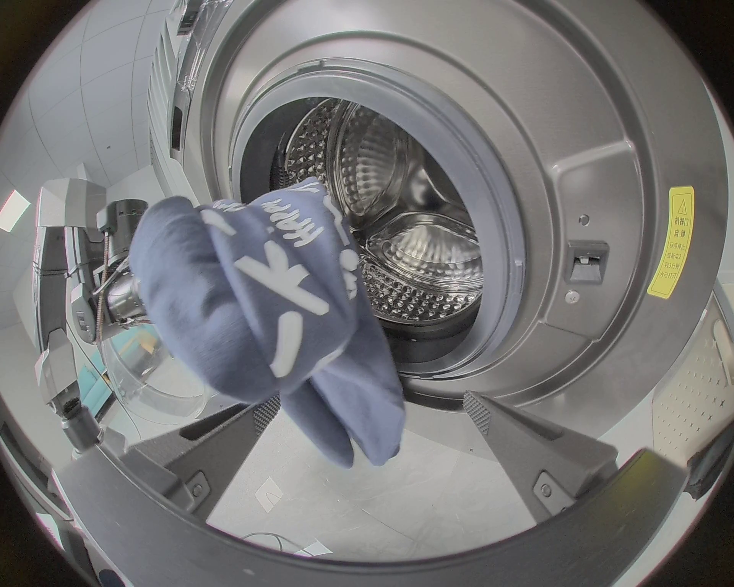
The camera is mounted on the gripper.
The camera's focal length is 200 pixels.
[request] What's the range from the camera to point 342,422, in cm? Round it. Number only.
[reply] 19
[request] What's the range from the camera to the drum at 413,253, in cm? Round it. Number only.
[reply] 48
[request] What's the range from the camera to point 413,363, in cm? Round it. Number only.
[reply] 22
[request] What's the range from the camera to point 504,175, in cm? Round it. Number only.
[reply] 7
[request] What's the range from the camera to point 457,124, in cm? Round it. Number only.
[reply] 6
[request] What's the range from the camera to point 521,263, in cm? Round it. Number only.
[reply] 8
